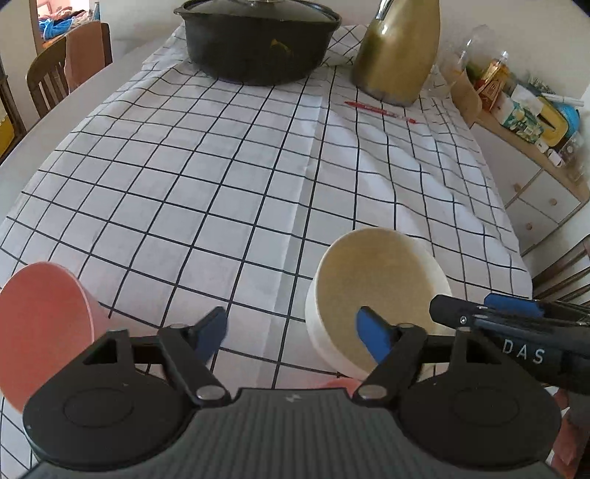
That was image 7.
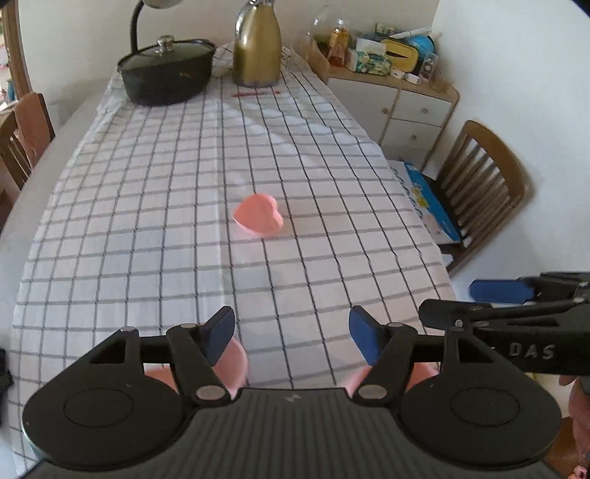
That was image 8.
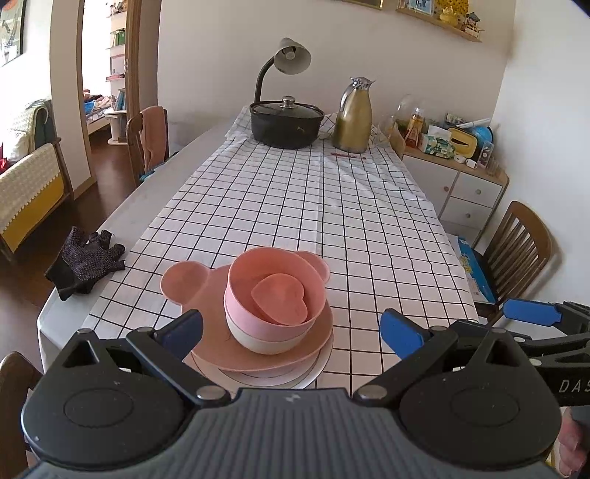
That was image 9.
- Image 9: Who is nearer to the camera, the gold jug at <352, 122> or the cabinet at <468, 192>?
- I'd say the gold jug.
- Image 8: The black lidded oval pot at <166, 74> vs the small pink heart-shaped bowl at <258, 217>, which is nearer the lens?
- The small pink heart-shaped bowl is in front.
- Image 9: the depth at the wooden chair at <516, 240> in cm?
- Depth: 92.6 cm.
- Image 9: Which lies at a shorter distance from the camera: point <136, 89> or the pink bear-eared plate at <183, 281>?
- the pink bear-eared plate at <183, 281>
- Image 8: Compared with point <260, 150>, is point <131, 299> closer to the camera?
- Yes
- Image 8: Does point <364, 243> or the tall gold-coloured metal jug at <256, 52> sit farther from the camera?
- The tall gold-coloured metal jug at <256, 52> lies farther out.
